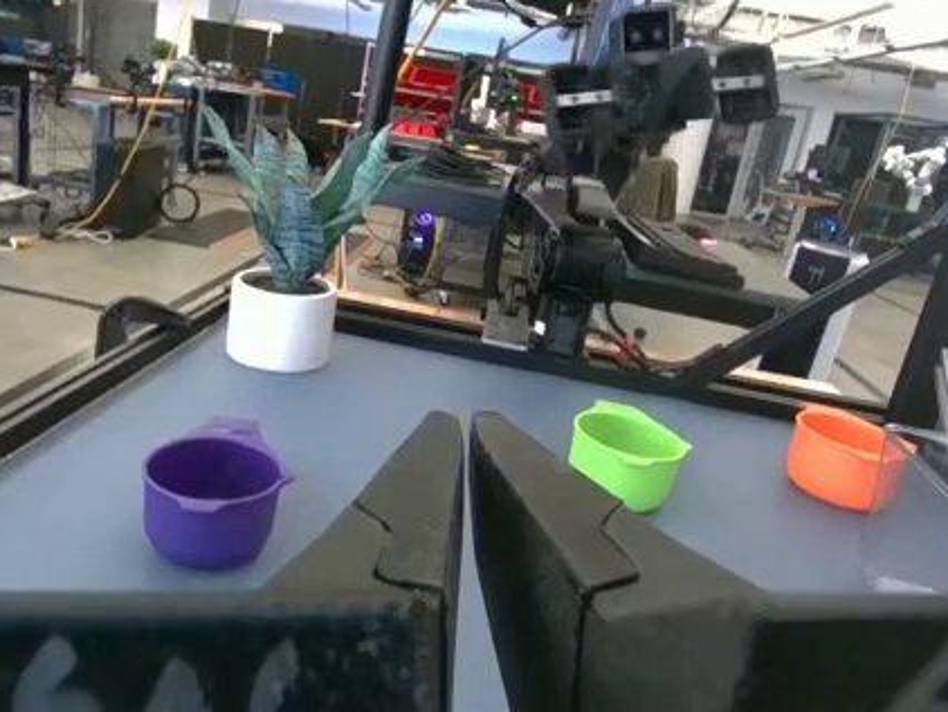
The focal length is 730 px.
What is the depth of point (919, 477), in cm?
53.1
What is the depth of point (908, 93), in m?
3.714
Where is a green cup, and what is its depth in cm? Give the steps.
Pixel: (614, 466)
Edge pixels: (575, 419), (672, 484)
Apparent size = √((672 - 575)² + (484 - 419)²) = 117 px
Physical size ≈ 7.9 cm
Distance from the camera = focal length × physical size / apparent size = 730 × 7.9 / 117 = 49.3 cm
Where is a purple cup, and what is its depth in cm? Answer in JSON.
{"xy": [216, 477], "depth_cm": 41.4}
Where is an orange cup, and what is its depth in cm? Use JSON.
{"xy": [845, 463], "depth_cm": 55.7}
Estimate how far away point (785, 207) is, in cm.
401.7
